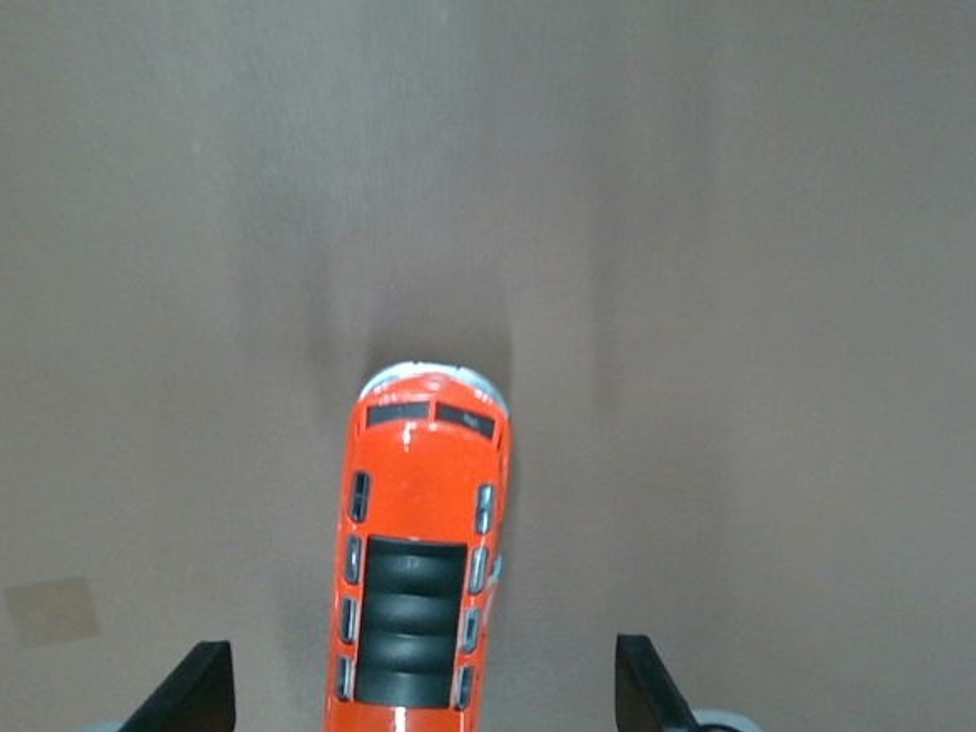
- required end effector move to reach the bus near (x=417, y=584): Left: 0.3 cm, then up: 1.5 cm, then forward: 0.8 cm.
